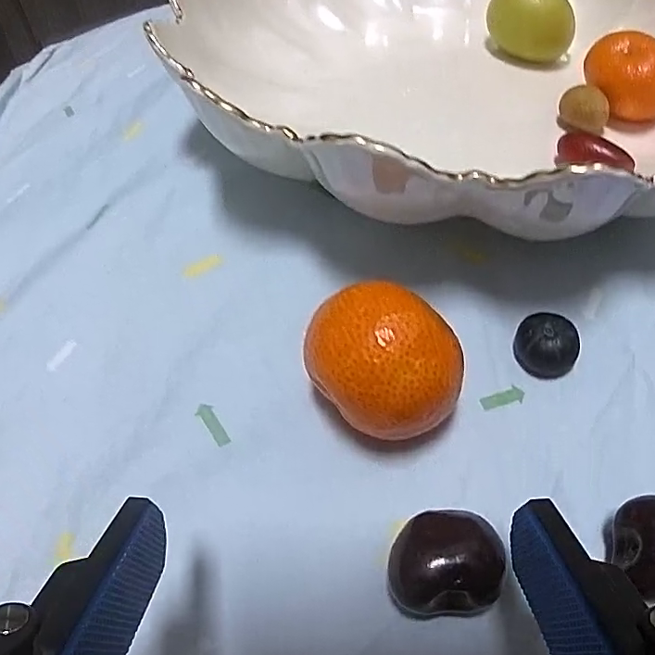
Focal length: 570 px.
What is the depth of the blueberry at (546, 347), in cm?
17.9
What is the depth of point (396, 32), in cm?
28.9
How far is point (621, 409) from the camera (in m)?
0.165
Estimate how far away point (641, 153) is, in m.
0.220
